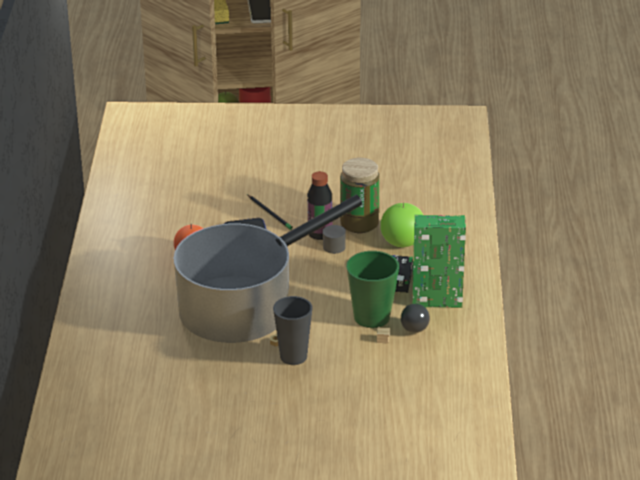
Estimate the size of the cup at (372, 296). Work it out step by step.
True span ≈ 13.2 cm
Opposite edges: (372, 251), (372, 327)
Apparent span = 327 - 251 = 76 px
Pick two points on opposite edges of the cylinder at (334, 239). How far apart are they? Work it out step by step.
True span ≈ 5.2 cm
Opposite edges: (334, 225), (334, 253)
Apparent span = 253 - 225 = 28 px
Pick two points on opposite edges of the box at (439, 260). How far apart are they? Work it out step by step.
True span ≈ 8.7 cm
Opposite edges: (413, 260), (463, 261)
Apparent span = sqrt((463 - 413)^2 + (261 - 260)^2) = 50 px
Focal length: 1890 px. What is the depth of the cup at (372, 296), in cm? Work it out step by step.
Depth = focal length * true span / apparent span = 1890 * 13.2 / 76 = 328.3 cm
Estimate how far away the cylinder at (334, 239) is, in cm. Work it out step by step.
Depth = focal length * true span / apparent span = 1890 * 5.2 / 28 = 351.0 cm
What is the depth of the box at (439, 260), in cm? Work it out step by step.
Depth = focal length * true span / apparent span = 1890 * 8.7 / 50 = 328.9 cm
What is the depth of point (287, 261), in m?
3.259
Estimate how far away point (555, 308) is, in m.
4.599
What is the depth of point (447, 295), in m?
3.323
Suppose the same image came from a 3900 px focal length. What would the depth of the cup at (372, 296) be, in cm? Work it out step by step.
Depth = focal length * true span / apparent span = 3900 * 13.2 / 76 = 677.4 cm
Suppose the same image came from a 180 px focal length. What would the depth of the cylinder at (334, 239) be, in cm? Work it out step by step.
Depth = focal length * true span / apparent span = 180 * 5.2 / 28 = 33.4 cm
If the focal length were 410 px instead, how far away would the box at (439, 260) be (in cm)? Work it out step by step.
Depth = focal length * true span / apparent span = 410 * 8.7 / 50 = 71.3 cm
